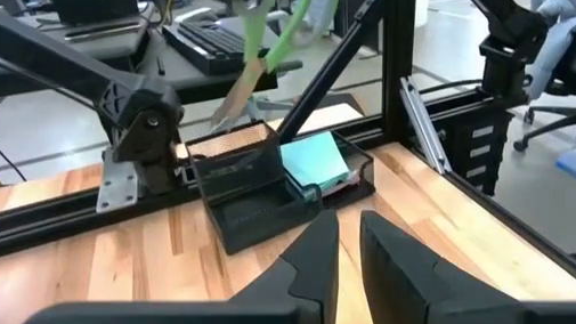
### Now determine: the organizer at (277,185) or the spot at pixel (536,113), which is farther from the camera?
spot at pixel (536,113)

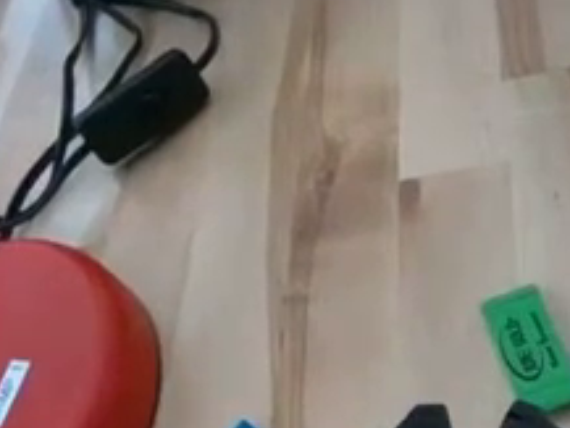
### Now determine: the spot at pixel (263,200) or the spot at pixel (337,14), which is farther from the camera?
spot at pixel (337,14)

